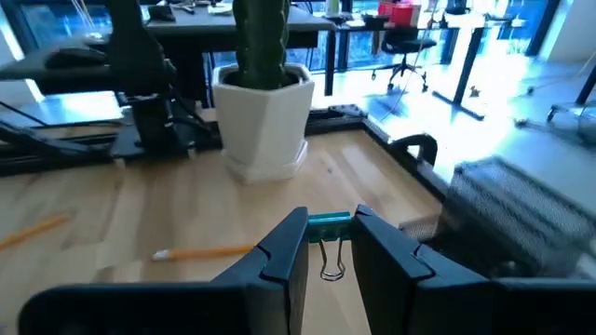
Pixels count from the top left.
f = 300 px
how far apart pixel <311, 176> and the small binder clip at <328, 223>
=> about 34.9 centimeters
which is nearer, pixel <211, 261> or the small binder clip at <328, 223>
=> the small binder clip at <328, 223>
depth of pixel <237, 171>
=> about 44.0 centimeters
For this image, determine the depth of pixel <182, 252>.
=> about 32.4 centimeters
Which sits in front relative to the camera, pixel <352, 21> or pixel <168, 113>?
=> pixel <168, 113>
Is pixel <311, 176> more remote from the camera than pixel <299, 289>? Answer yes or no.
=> yes
